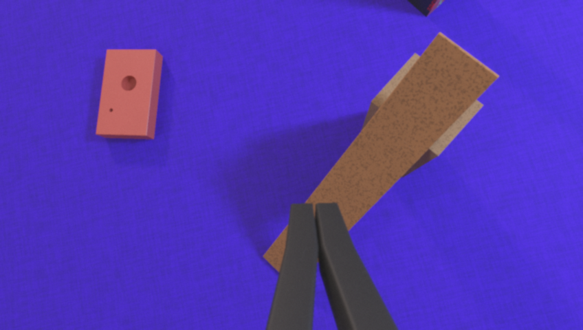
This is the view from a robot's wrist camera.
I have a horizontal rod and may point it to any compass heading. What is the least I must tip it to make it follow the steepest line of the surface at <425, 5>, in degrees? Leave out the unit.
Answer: 74
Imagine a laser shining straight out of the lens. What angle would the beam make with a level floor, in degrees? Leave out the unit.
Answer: 79
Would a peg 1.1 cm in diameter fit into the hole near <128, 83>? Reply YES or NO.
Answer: YES
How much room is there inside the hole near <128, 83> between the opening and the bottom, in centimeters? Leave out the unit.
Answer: 0.9
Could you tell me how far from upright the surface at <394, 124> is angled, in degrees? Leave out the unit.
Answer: 50
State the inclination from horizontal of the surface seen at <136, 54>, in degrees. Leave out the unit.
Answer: 0
